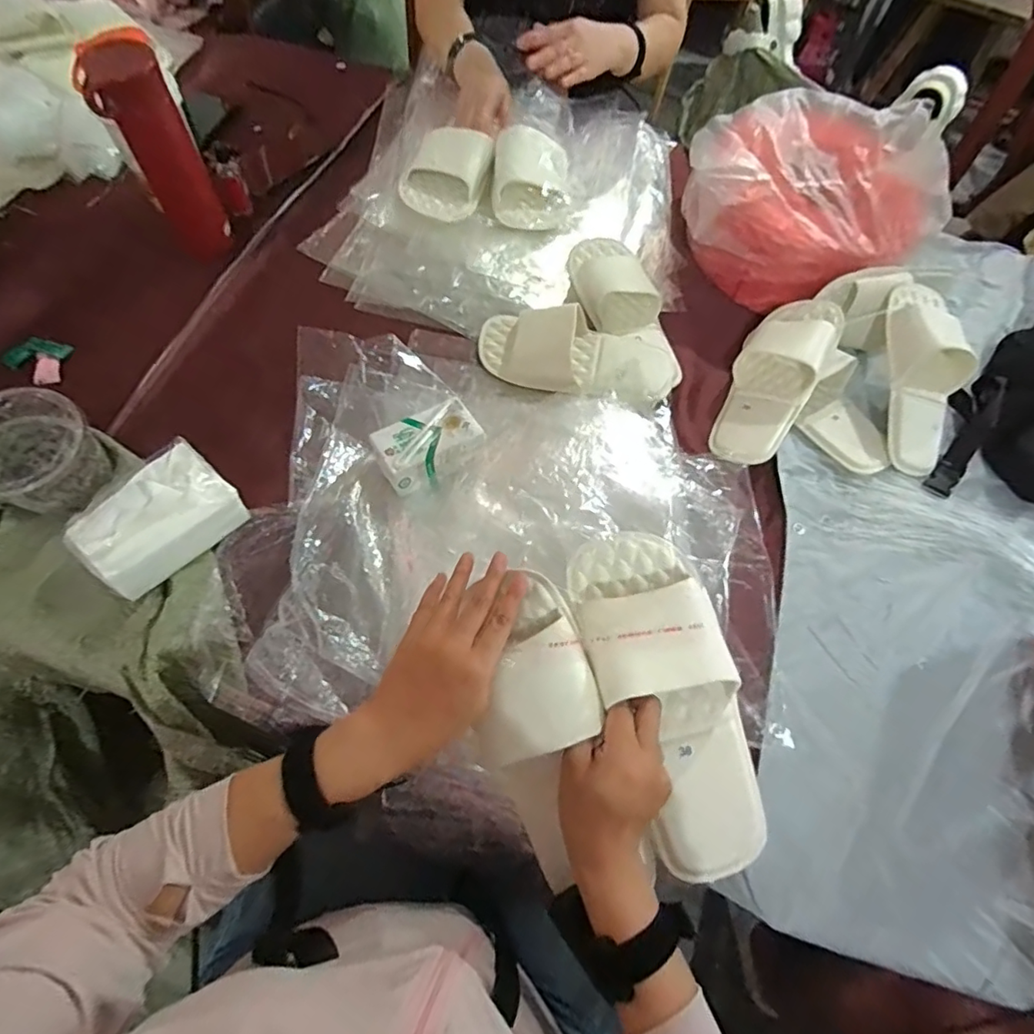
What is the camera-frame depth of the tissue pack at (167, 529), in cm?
52.7
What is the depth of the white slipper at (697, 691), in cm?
43.1
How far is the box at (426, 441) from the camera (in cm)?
59.8
